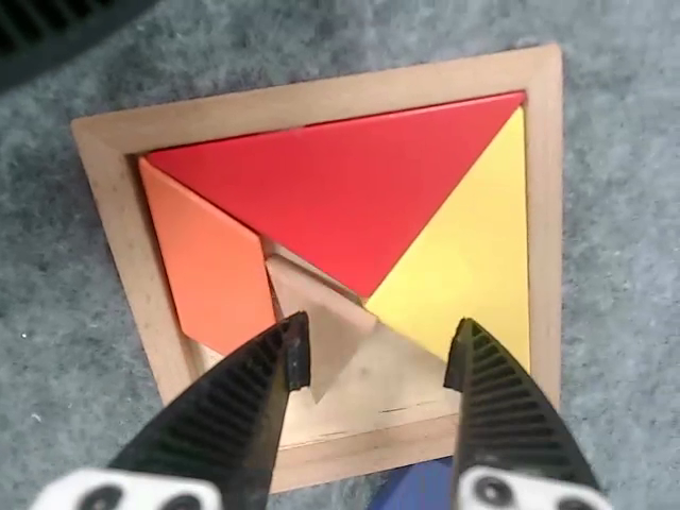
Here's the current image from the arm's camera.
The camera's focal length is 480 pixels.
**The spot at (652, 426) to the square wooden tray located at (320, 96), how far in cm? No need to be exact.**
About 18cm

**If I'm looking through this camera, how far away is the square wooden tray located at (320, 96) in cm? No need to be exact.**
About 12cm

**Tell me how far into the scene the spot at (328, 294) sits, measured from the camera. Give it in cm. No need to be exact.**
About 14cm

